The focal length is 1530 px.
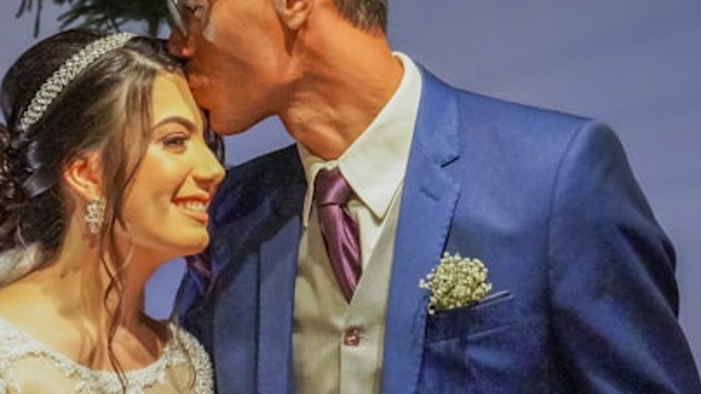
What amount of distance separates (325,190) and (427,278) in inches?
6.7

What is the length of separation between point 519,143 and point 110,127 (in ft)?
1.58

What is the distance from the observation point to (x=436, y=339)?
5.70 ft

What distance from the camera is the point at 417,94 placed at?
1.85 m

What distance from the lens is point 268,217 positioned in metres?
1.90

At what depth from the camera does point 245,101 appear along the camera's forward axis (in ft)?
5.99

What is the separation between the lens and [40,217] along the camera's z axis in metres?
1.91

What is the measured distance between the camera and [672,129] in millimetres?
3477

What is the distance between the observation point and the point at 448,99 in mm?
1843

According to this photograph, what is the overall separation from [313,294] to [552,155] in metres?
0.33

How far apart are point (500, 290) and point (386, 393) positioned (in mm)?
171

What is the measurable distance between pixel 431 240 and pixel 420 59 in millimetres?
1923

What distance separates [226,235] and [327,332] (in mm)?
203

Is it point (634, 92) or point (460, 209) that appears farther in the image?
point (634, 92)

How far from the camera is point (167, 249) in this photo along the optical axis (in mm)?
1831

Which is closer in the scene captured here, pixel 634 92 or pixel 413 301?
pixel 413 301

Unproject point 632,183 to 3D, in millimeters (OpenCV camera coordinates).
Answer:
(311, -15, 1759)

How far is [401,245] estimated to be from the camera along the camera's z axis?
5.76 feet

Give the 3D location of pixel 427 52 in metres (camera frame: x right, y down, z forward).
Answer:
(0.18, -0.33, 3.62)

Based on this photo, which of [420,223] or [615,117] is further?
[615,117]

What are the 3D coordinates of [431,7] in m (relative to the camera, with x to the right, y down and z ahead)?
(0.18, -0.44, 3.62)
